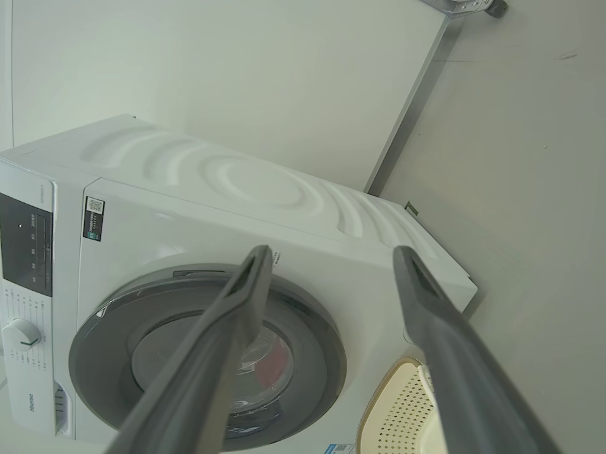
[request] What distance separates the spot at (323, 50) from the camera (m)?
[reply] 0.898 m
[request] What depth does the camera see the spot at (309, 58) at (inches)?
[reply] 35.5 in
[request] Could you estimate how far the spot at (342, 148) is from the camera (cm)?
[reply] 101.1 cm
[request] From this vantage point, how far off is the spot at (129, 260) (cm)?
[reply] 46.2 cm
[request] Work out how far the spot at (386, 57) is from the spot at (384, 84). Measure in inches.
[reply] 2.7 in
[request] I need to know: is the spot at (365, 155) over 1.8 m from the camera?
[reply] no
